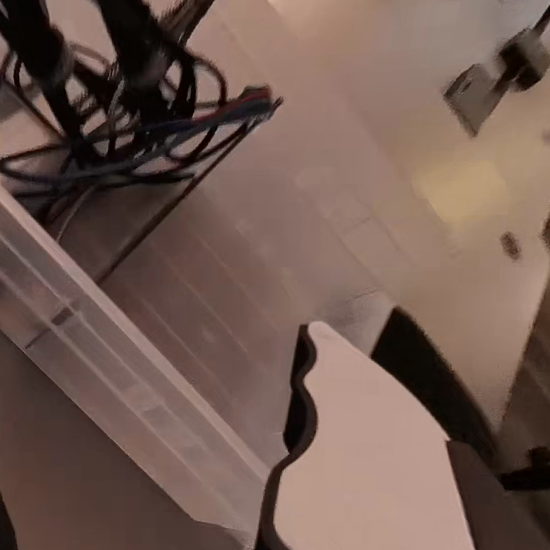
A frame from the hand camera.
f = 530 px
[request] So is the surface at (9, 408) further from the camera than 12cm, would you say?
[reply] yes
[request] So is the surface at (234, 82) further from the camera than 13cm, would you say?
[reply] yes
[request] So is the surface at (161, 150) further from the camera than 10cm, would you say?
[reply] yes
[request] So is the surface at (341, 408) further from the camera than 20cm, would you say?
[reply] no
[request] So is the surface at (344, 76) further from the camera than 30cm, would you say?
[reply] yes
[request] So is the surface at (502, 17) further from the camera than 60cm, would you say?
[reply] yes
